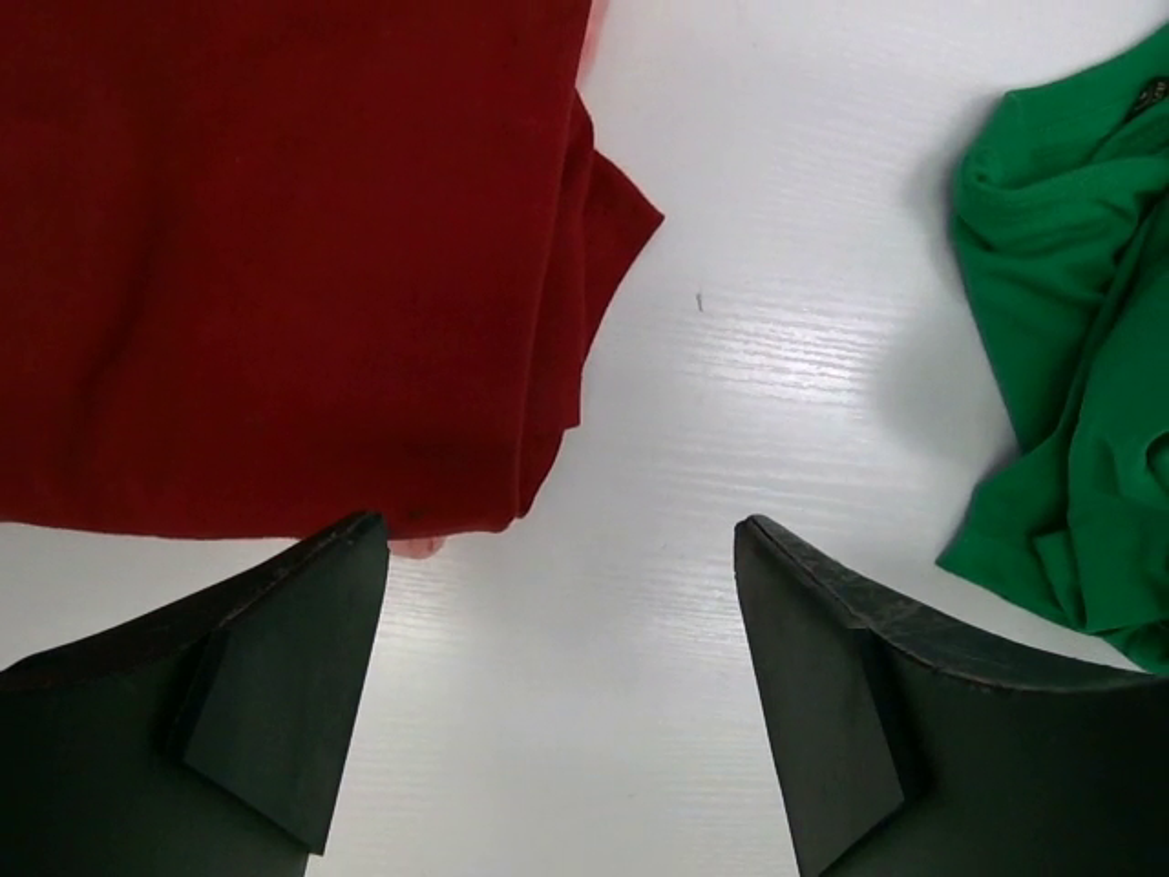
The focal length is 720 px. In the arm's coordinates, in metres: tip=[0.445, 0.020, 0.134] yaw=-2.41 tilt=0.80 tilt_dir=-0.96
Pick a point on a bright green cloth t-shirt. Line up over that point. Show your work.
Bright green cloth t-shirt: pixel (1062, 214)
Where the gripper would land: (539, 468)
Offset right in the image ≈ 0.187 m
Offset up in the image ≈ 0.087 m
Image right, in the arm's axes = (cos(yaw), sin(yaw)) = (cos(-2.41), sin(-2.41)) = (-0.744, -0.668)
Image up, in the arm's axes = (-sin(yaw), cos(yaw)) = (0.668, -0.744)
Move = offset right · image right + offset up · image up = 0.187 · (-0.744, -0.668) + 0.087 · (0.668, -0.744) = (-0.081, -0.190) m
New position = tip + move = (0.445, 0.020) + (-0.081, -0.190) = (0.364, -0.170) m
Length of the move = √((-0.081)² + (-0.190)²) = 0.207 m
Lined up already (within 0.02 m)? 0.207 ≥ 0.02, so no
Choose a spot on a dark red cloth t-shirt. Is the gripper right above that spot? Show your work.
Dark red cloth t-shirt: pixel (322, 238)
Where the gripper would land: (539, 468)
Offset right in the image ≈ -0.060 m
Offset up in the image ≈ 0.068 m
Image right, in the arm's axes = (cos(yaw), sin(yaw)) = (cos(-2.41), sin(-2.41)) = (-0.744, -0.668)
Image up, in the arm's axes = (-sin(yaw), cos(yaw)) = (0.668, -0.744)
Move = offset right · image right + offset up · image up = -0.060 · (-0.744, -0.668) + 0.068 · (0.668, -0.744) = (0.090, -0.011) m
New position = tip + move = (0.445, 0.020) + (0.090, -0.011) = (0.535, 0.009) m
Length of the move = √(0.090² + (-0.011)²) = 0.091 m
Lined up (within 0.02 m)? 0.091 ≥ 0.02, so no
